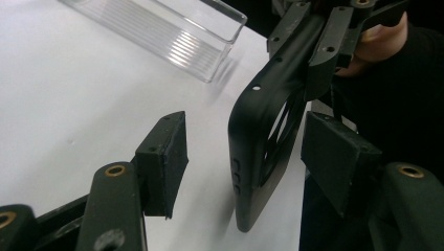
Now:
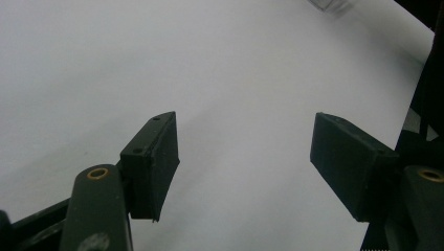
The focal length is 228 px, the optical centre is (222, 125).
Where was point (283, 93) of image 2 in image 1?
[179, 215]
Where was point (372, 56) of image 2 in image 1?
hidden
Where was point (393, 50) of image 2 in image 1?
hidden
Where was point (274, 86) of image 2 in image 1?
hidden
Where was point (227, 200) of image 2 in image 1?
out of view
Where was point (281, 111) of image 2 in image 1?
[179, 242]
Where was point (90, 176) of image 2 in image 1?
on the gripper
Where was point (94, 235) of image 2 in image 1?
on the gripper
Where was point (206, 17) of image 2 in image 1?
[71, 151]
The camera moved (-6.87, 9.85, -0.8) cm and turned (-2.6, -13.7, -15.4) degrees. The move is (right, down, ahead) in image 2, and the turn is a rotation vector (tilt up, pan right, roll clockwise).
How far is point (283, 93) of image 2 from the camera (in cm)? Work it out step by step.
Same point in image 1: (179, 215)
Lens distortion: small
Without the rotation = (179, 215) rotated by (2.6, 13.7, 15.4) degrees = (214, 194)
Parallax in y = 194 − 93 = 101 px
Pixels from centre = 194 − 125 = 69 px
Depth = (focal length × move down − pixels from centre × move ahead) / parallax = (228 × 9.85 − 69 × (-0.8)) / 101 = (2245.8 − (-55.2)) / 101 = 2301 / 101 = 22.8 cm
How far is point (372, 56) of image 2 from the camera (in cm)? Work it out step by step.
Same point in image 1: hidden, so can't triangulate
Depth by eye ≈ 32.0 cm
